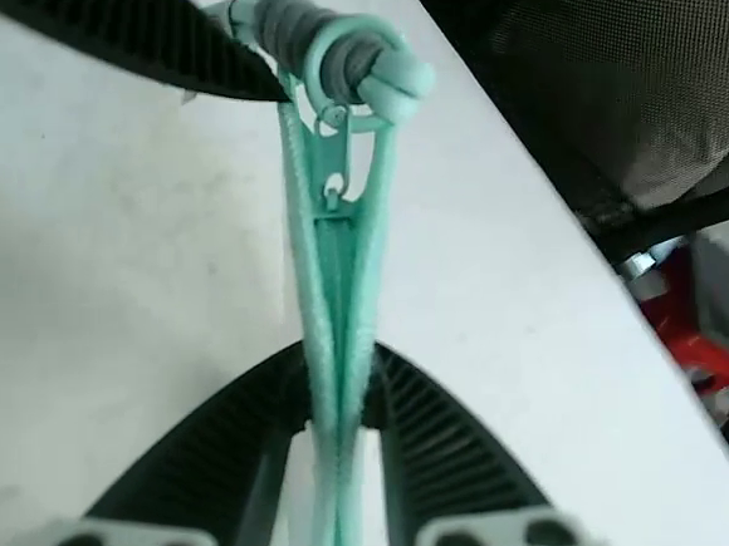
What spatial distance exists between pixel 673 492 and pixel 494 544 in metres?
0.464

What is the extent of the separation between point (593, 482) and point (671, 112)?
41.7 centimetres

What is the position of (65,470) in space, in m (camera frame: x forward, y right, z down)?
(0.246, -0.129, 0.085)

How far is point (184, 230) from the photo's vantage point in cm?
31.5

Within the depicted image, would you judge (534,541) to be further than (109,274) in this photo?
No

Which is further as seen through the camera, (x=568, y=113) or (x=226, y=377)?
(x=568, y=113)

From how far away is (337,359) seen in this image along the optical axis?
131mm

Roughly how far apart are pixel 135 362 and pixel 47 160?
0.369 feet

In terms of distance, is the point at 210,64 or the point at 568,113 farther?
the point at 568,113

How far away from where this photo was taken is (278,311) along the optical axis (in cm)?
32.6

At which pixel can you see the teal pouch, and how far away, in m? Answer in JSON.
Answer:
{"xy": [333, 259], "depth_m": 0.138}

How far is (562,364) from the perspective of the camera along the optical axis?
0.439 metres

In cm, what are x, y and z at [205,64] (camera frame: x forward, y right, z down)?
(12.5, -3.4, -4.5)

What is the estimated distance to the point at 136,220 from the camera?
0.303 meters

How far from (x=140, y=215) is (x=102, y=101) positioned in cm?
7.0

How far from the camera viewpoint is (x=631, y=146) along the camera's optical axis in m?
0.667

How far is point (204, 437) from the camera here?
0.103m

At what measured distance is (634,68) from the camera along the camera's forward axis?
0.616 meters
